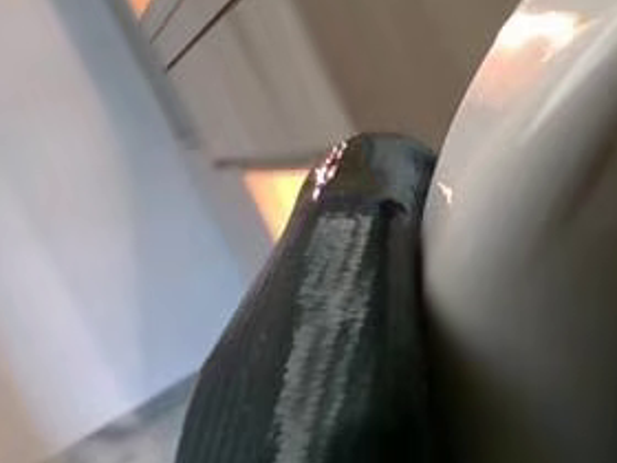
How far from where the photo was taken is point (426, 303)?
0.068 meters

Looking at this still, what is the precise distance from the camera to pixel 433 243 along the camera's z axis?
6.8cm

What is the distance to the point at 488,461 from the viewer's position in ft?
0.230

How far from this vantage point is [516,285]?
2.47 inches

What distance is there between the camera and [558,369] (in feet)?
0.213
